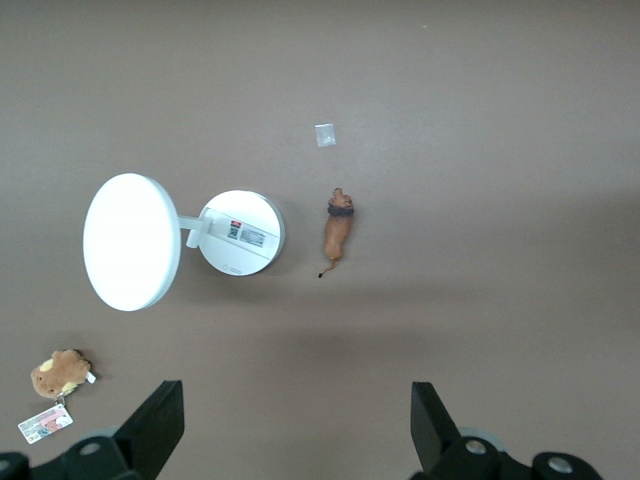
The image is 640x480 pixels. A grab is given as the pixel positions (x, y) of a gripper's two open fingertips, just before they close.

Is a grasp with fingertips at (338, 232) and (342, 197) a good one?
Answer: No

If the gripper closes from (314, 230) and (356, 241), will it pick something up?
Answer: Yes

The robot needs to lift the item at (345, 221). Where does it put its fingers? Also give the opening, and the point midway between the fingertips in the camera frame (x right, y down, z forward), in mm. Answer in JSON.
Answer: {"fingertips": [[318, 221], [358, 228]], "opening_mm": 52, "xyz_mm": [20, -25, 504]}

